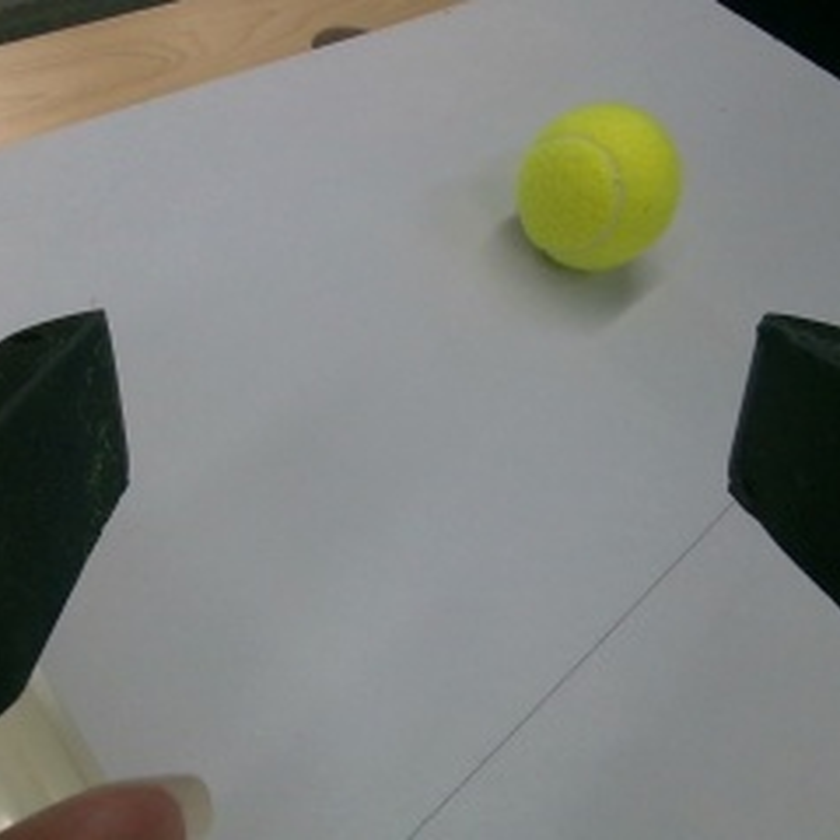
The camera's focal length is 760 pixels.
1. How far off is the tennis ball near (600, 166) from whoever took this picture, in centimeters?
28.9 cm
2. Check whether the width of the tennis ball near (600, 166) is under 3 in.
yes
